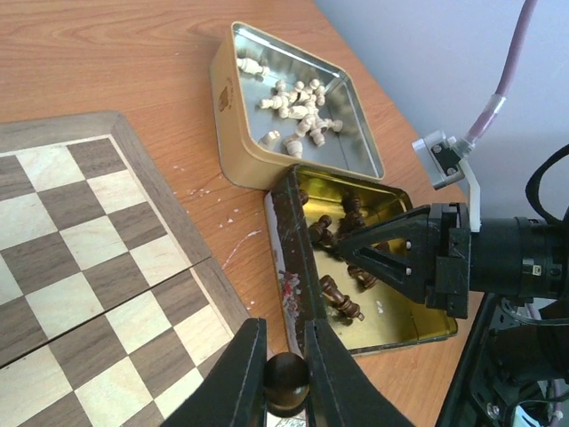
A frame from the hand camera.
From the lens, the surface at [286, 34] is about 553 mm away.
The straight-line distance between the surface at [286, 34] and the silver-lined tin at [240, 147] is 332 mm.
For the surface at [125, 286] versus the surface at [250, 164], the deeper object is the surface at [250, 164].
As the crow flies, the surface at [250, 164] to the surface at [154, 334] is 167 mm.
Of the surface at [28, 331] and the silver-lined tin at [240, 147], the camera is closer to the surface at [28, 331].
